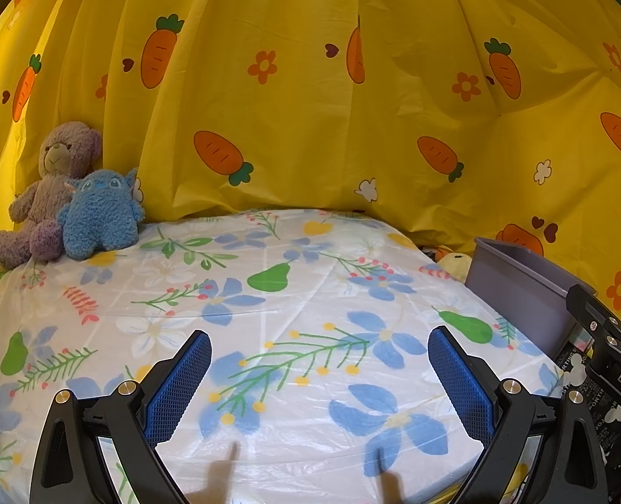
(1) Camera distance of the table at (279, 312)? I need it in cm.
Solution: The depth is 32.2 centimetres.
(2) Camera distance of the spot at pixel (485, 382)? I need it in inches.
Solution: The depth is 2.5 inches.
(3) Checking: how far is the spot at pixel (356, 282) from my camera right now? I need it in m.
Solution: Close to 0.402 metres.
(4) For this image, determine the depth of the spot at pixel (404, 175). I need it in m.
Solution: It's roughly 0.652 metres from the lens.
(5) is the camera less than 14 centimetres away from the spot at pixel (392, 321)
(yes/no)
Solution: No.
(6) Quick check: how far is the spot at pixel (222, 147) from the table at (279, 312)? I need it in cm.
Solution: That's roughly 43.2 centimetres.
